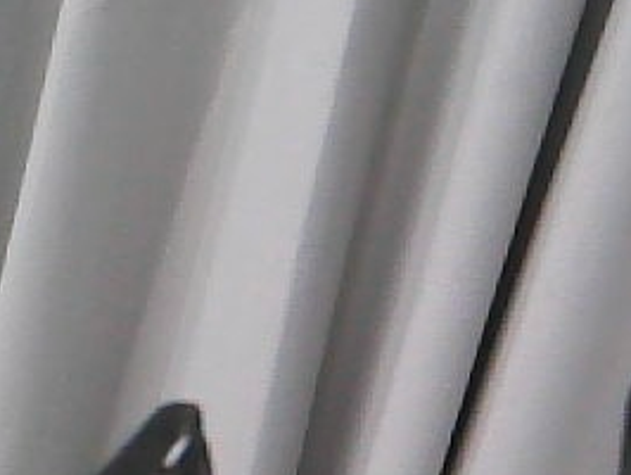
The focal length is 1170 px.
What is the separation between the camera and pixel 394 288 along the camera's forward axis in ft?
2.006

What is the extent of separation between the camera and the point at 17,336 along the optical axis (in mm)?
625

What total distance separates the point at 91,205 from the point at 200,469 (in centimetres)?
53.5

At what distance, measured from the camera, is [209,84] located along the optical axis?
2.099 feet

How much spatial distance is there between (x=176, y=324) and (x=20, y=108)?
147 millimetres

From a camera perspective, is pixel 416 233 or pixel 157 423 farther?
pixel 416 233

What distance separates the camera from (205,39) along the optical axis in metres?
0.629

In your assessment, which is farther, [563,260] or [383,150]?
[383,150]

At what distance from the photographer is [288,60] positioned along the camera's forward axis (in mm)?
584

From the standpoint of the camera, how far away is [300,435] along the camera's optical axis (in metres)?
0.619

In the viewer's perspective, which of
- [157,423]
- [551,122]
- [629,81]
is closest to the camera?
[157,423]

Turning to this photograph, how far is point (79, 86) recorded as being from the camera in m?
0.602

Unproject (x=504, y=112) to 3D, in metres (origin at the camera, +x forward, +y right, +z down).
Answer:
(0.565, 0.092, -0.061)

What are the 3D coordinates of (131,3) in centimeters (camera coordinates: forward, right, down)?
(60.3, -9.4, -12.0)

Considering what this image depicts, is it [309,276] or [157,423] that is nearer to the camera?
[157,423]

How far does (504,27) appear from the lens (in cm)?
56.1

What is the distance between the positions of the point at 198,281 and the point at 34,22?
0.168 meters

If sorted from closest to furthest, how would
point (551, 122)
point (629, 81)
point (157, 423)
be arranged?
point (157, 423) < point (629, 81) < point (551, 122)

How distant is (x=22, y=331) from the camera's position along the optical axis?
2.054 ft

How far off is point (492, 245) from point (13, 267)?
0.243 metres

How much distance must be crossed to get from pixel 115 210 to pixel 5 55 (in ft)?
0.353

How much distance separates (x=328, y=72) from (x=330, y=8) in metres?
0.031

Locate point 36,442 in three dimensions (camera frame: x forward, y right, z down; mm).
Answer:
(648, -147, 108)
